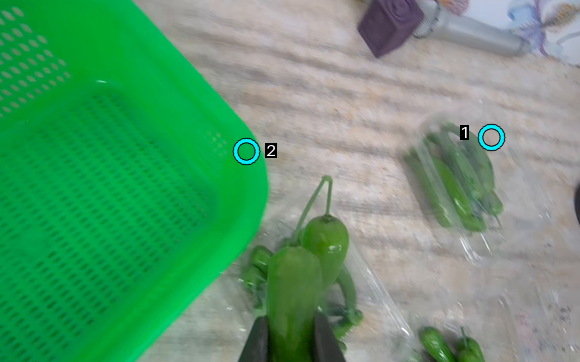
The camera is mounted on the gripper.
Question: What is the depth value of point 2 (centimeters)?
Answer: About 20.6 cm from the camera.

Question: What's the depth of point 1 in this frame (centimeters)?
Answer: It's roughly 39.4 cm from the lens.

